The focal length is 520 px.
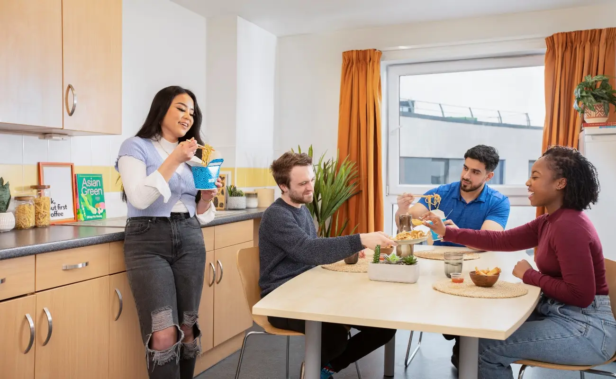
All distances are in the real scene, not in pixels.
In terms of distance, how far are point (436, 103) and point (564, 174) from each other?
2.90 m

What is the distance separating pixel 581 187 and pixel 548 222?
222mm

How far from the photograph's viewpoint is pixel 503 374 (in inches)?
75.4

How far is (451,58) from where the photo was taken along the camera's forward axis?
4.71m

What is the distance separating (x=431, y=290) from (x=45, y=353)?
1.57 m

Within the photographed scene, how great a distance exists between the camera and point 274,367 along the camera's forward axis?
3268 mm

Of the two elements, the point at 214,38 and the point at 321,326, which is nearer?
the point at 321,326

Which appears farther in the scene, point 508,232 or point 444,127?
point 444,127

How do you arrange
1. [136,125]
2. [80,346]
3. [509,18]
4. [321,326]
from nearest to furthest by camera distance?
1. [321,326]
2. [80,346]
3. [136,125]
4. [509,18]

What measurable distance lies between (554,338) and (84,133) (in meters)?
2.58

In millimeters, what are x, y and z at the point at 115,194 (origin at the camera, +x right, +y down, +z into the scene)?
(-1272, 33, 3428)

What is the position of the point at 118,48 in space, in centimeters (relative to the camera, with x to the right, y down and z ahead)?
(-107, -80, 294)

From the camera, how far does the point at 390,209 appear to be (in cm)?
504

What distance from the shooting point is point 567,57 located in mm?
4168

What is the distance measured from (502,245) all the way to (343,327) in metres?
0.89

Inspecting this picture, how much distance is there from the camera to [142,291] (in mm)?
2273

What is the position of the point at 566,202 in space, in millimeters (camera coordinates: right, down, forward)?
(1030, 52, 2068)

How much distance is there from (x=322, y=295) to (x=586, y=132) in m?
2.90

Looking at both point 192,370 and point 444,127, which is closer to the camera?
point 192,370

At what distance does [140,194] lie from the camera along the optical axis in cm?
218

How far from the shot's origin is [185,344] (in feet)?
8.27

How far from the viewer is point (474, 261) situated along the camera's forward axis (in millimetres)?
2582

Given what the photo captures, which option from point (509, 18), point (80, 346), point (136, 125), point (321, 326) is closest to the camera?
point (321, 326)
